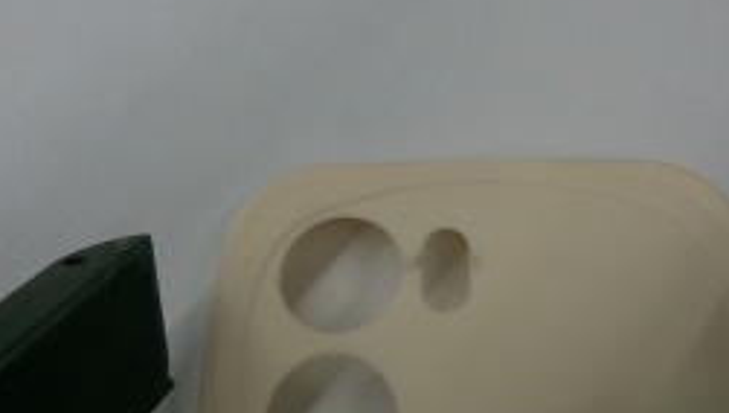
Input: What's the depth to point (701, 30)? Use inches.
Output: about 4.9 in
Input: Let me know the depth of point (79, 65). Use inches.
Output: about 5.5 in
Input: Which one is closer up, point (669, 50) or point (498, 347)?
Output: point (498, 347)
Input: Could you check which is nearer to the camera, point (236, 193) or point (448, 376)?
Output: point (448, 376)
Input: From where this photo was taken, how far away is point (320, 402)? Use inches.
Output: about 4.1 in
